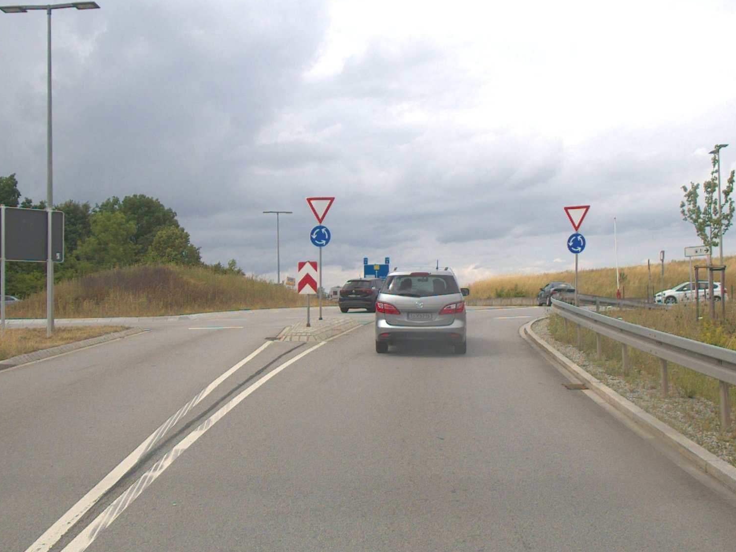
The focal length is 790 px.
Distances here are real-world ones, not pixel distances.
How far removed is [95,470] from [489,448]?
3.42 metres

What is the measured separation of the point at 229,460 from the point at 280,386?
4.33 m

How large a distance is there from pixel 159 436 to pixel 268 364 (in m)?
6.26

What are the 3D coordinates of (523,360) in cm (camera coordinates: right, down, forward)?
(283, 146, 1455)

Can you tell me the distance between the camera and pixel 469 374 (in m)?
12.5

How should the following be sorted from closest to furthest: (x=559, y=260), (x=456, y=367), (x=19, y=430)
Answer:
1. (x=19, y=430)
2. (x=456, y=367)
3. (x=559, y=260)

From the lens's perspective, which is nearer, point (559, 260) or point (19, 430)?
point (19, 430)

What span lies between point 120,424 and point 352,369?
5.54m

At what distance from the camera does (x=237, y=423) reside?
325 inches

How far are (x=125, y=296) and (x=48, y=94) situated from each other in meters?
20.3

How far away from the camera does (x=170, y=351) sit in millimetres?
16177

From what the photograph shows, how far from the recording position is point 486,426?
829 centimetres

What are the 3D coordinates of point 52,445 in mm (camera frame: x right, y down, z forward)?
(-2846, 1457, 7109)

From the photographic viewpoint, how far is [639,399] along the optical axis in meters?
9.74

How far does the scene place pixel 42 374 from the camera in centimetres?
1208

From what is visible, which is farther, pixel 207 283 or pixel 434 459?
pixel 207 283

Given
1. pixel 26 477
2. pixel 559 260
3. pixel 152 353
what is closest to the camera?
pixel 26 477

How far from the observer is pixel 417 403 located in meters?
9.75

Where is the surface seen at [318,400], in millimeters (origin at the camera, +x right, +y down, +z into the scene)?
(-611, 1469, 9838)

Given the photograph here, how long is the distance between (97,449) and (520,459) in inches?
145

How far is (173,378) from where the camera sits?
11.9m

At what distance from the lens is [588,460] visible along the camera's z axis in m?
6.84
